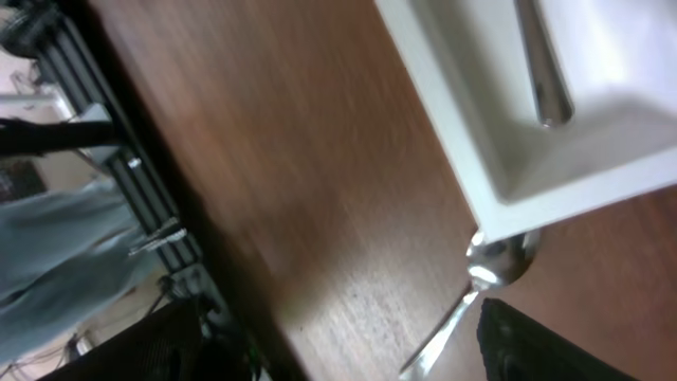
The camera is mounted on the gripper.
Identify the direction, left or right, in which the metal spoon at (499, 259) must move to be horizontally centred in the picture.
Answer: left
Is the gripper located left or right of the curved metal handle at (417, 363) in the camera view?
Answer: left
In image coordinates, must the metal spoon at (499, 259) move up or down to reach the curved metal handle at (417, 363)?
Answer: down
